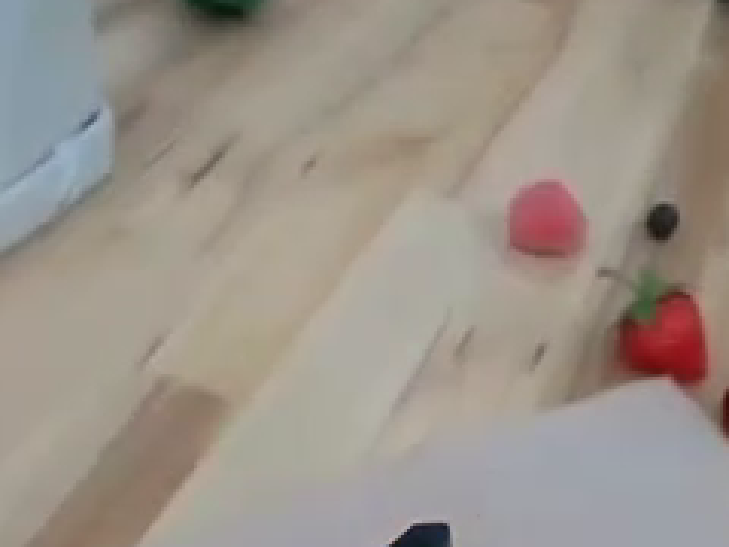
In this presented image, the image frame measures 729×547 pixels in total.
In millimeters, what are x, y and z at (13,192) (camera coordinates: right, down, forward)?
(-122, -27, 372)

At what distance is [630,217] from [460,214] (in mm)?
78

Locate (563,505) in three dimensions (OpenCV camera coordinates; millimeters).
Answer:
(64, 74, 305)

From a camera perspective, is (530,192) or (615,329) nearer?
(615,329)

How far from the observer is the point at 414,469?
0.31 metres

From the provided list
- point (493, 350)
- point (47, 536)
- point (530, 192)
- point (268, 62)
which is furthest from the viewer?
point (268, 62)

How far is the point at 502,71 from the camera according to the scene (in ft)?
1.74

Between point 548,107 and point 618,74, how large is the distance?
2.54 inches

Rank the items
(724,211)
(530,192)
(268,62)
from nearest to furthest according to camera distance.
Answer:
1. (530,192)
2. (724,211)
3. (268,62)

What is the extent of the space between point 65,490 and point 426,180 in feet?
0.70

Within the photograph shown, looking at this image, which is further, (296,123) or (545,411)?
(296,123)

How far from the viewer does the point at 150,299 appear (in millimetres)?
370

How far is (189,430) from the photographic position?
1.062 feet

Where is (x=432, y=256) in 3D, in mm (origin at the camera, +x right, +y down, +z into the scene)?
(29, -6, 403)

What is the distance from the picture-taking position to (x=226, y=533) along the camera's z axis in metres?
0.29

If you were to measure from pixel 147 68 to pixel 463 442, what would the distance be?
0.26 meters

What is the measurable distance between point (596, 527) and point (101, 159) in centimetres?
24.3

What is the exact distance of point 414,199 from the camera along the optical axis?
0.43 meters

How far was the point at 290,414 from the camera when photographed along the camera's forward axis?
13.04 inches

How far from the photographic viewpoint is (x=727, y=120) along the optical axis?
1.693 feet

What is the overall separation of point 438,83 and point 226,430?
9.94 inches

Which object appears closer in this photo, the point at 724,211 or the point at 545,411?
the point at 545,411

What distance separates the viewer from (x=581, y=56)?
21.82 inches
